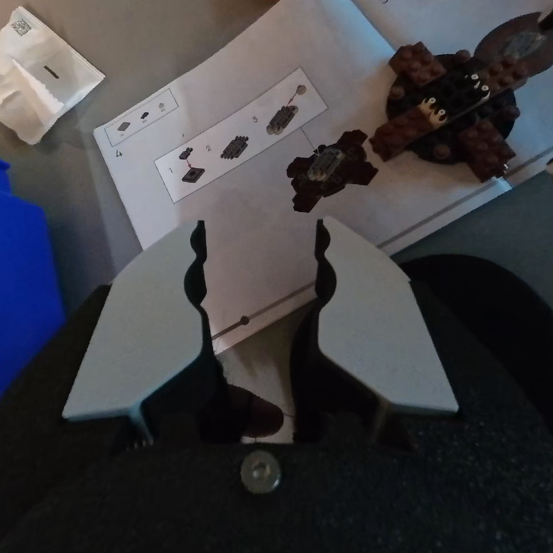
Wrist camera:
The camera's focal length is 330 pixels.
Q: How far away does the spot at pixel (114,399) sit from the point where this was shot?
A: 6.5 cm
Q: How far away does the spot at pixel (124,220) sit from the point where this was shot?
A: 20.9 cm
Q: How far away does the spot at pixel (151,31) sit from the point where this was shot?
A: 22.1 cm
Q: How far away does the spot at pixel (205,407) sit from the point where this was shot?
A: 18.6 cm
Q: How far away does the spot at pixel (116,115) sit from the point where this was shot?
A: 21.8 cm
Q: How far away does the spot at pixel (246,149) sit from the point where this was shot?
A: 20.0 cm
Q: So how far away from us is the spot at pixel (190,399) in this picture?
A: 7.4 cm
